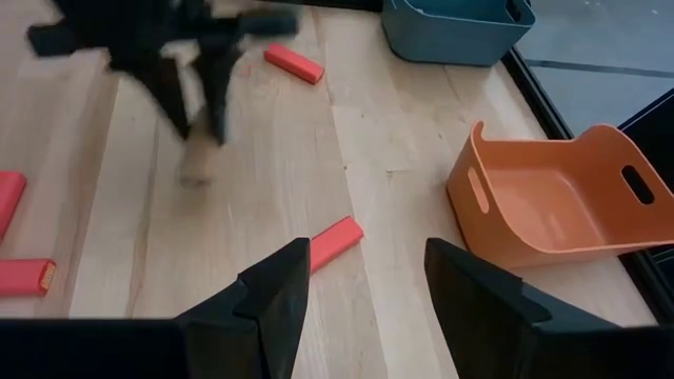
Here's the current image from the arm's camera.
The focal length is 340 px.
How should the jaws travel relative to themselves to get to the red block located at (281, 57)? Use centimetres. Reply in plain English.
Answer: I'd say 8.3 centimeters left, 6.3 centimeters up and 35.6 centimeters forward.
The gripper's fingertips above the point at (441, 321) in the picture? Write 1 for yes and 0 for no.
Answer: 1.
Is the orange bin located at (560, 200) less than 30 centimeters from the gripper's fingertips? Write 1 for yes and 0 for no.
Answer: 0
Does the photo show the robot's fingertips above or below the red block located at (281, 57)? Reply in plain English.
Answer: In the photo, the robot's fingertips are below the red block located at (281, 57).
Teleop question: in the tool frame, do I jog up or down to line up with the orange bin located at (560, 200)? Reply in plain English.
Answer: In gripper coordinates, pointing straight at the orange bin located at (560, 200) requires the gripper to move down.
